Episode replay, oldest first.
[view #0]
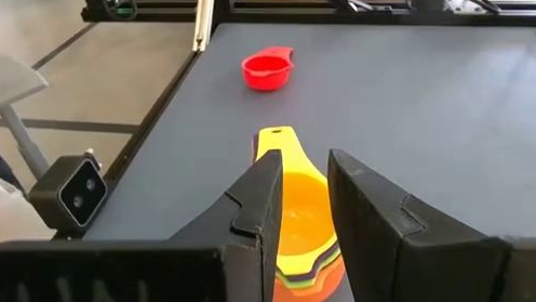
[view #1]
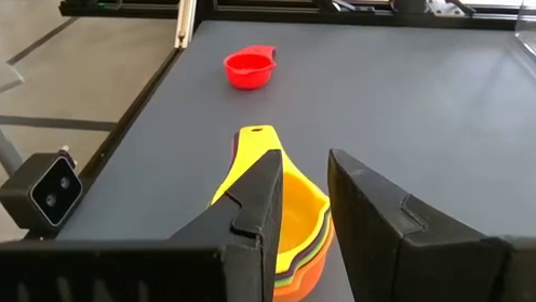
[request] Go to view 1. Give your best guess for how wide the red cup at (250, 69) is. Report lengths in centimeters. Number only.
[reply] 6.2
